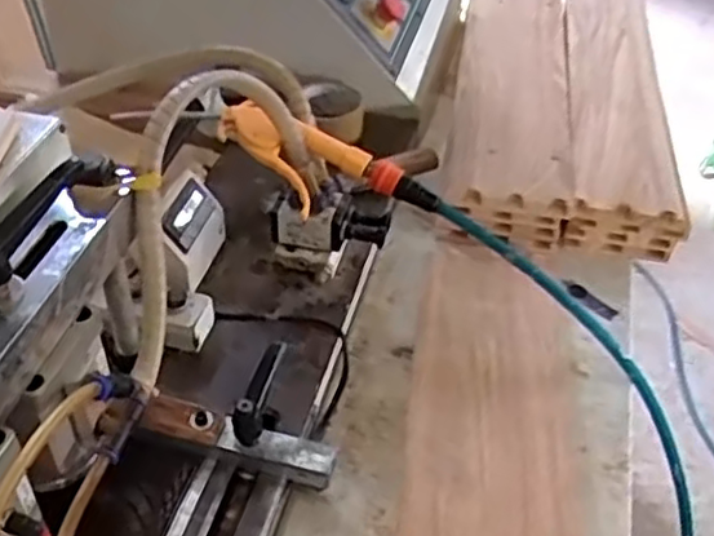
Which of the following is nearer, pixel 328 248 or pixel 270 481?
pixel 270 481

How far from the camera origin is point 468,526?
583mm

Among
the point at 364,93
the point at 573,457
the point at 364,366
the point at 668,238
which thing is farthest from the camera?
the point at 364,93

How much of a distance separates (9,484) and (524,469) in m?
0.378

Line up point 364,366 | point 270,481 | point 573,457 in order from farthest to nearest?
point 364,366
point 573,457
point 270,481

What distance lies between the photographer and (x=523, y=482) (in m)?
0.630

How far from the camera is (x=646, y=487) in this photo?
1665 mm

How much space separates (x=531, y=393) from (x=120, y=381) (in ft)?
1.127

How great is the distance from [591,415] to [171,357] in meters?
0.356

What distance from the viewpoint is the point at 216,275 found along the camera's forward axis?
2.524 feet

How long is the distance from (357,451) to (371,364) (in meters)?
0.098

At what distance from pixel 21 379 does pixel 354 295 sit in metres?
0.367

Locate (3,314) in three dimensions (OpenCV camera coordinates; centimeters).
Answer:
(-20.6, 2.7, 46.1)

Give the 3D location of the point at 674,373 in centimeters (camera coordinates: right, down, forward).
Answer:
(73.4, 24.5, 198.4)

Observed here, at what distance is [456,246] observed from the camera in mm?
848

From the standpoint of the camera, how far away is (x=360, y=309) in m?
0.787

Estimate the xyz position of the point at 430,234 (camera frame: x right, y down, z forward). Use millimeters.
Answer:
(76, -35, 869)

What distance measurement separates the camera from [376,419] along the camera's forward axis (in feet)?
2.256

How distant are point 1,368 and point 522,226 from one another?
55.5 centimetres

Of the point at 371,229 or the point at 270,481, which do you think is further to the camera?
the point at 371,229

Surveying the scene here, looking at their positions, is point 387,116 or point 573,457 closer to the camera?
point 573,457

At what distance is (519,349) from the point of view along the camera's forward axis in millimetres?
721

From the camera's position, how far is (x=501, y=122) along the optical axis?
0.902 metres
